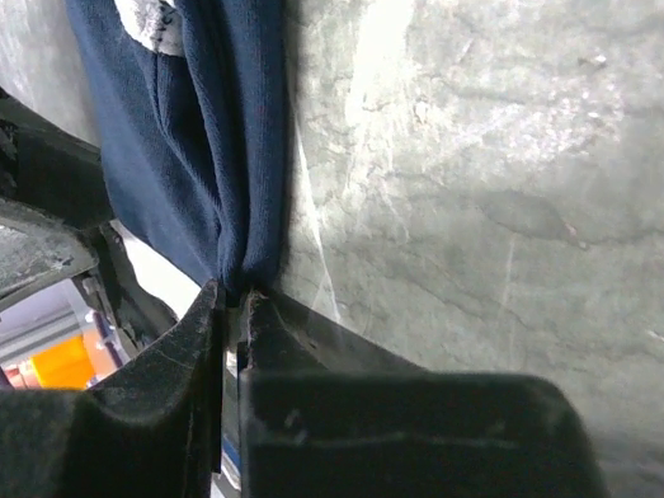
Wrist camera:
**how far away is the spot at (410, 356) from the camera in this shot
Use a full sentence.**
The spot at (410, 356) lies at roughly 10.4 cm from the camera.

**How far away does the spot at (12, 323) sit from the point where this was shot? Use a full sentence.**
The spot at (12, 323) has a depth from the camera of 61.5 cm.

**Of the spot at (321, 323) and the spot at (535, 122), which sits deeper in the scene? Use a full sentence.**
Between the spot at (321, 323) and the spot at (535, 122), the more distant from the lens is the spot at (321, 323).

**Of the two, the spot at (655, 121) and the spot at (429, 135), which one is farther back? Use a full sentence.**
Measured from the camera, the farther of the spot at (655, 121) and the spot at (429, 135) is the spot at (429, 135).

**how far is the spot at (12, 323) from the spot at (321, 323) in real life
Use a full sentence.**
In the real scene, the spot at (321, 323) and the spot at (12, 323) are separated by 62.0 cm, point to point.

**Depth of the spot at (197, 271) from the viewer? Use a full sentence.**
The z-distance from the camera to the spot at (197, 271) is 15.5 cm.

